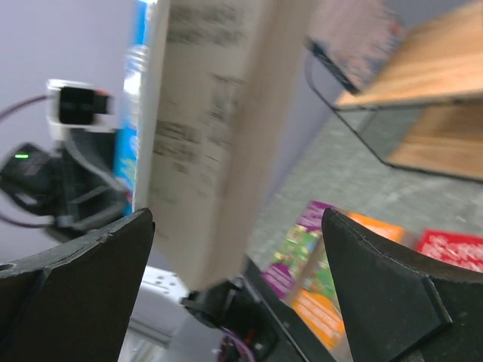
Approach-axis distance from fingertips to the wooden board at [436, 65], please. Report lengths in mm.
Approximately 240 mm.
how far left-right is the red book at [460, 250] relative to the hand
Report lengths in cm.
From here, 25.6 cm to the right.
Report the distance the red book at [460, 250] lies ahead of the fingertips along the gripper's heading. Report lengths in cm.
7.7 cm or so.
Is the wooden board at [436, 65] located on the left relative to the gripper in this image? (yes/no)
no
